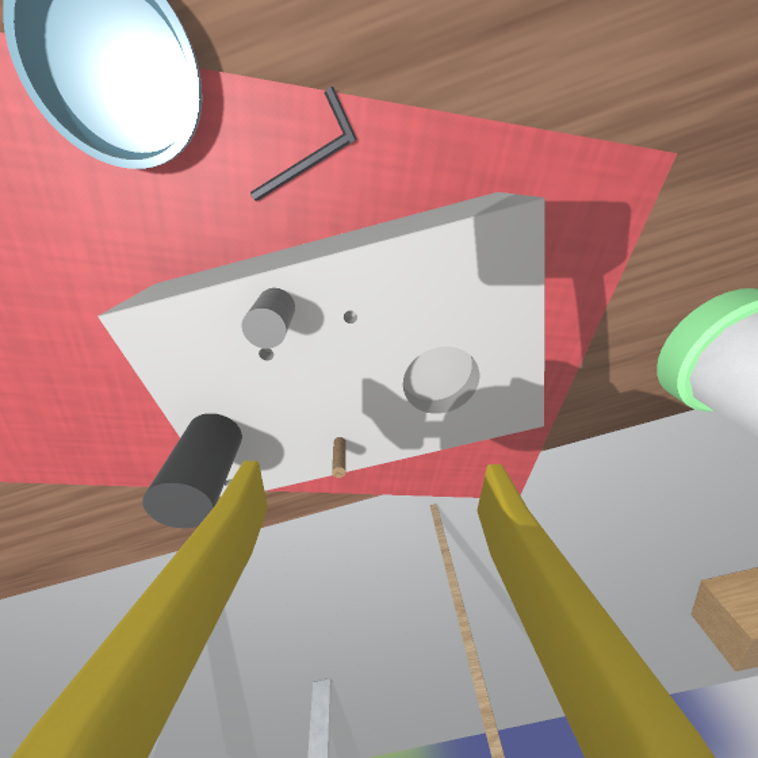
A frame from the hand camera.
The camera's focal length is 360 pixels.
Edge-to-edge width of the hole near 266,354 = 0.007 meters
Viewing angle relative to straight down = 30 deg
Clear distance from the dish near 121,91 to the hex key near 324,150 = 0.032 meters
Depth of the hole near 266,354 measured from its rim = 0.010 meters
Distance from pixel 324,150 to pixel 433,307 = 0.099 meters
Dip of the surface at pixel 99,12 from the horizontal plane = 0 deg
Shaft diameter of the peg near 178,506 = 0.029 meters
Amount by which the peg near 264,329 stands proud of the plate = 0.029 meters
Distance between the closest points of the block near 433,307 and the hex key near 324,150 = 0.027 meters
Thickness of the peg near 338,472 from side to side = 0.007 meters
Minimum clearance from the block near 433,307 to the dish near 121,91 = 0.052 meters
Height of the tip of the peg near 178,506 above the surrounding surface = 0.050 meters
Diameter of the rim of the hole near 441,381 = 0.042 meters
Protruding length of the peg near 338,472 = 0.025 meters
